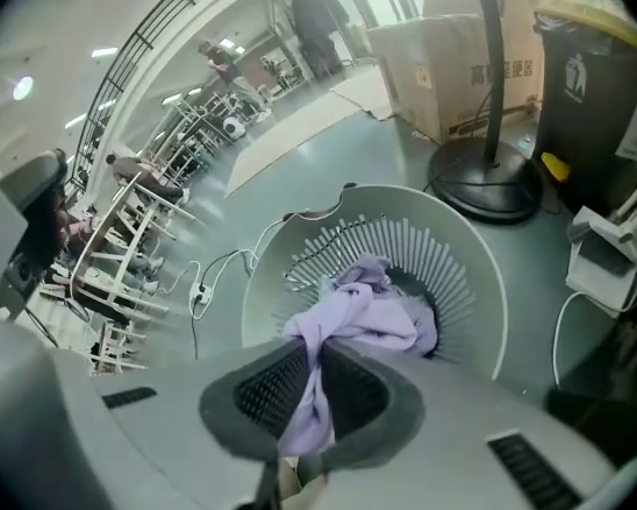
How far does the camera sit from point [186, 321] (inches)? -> 33 in
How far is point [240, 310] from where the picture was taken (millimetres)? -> 685 mm
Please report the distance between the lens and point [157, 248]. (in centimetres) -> 216 cm
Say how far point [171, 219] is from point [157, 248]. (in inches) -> 22 in
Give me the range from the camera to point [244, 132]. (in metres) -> 2.59 m
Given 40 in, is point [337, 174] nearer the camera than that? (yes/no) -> yes
